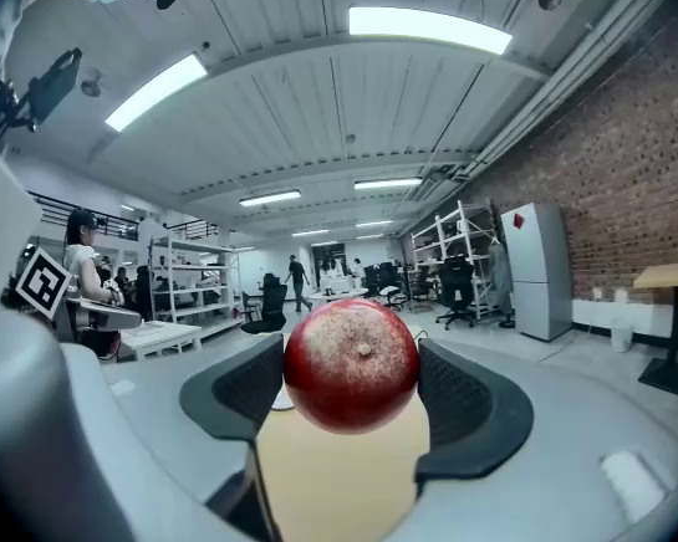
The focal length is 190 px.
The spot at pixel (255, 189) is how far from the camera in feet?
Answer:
approximately 10.8 ft
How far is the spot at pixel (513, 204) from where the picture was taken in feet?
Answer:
approximately 6.5 ft
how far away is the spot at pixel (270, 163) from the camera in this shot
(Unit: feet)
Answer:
approximately 8.3 ft
